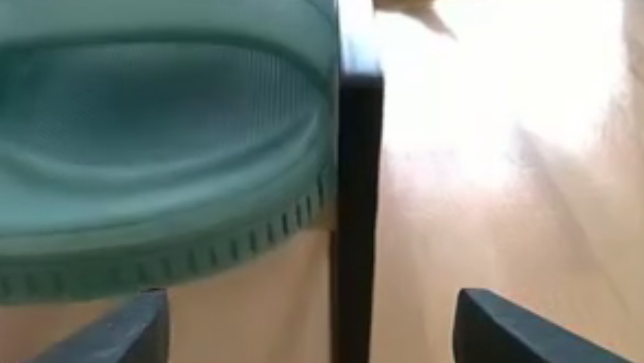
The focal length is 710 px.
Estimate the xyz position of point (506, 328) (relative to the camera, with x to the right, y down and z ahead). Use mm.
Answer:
(23, 19, 93)

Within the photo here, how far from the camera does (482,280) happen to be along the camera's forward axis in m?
0.376

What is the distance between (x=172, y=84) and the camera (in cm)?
19.6

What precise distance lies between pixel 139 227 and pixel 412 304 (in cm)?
24.0

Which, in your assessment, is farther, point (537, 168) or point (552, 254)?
point (537, 168)

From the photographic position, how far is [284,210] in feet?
0.539

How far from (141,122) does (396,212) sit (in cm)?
25.7

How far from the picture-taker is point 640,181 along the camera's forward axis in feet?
1.434

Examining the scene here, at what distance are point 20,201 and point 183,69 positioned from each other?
59 millimetres

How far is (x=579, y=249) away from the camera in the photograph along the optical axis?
0.390m

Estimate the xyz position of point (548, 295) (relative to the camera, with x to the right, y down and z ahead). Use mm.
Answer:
(111, 57, 363)

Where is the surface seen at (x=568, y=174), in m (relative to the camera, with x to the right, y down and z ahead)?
(0.148, -0.004, 0.448)

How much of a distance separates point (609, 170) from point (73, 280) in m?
0.381

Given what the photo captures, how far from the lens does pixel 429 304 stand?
1.191 feet

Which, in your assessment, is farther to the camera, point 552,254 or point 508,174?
point 508,174

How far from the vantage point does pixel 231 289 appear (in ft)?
1.263

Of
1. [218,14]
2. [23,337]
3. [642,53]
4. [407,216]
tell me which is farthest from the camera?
[642,53]

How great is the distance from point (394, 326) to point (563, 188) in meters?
0.152

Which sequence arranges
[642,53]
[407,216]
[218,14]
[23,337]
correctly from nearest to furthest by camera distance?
[218,14]
[23,337]
[407,216]
[642,53]

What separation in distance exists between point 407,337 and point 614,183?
0.175 m

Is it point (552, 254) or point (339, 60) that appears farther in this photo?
point (552, 254)

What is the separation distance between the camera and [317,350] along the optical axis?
34.2 centimetres

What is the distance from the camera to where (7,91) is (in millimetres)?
186
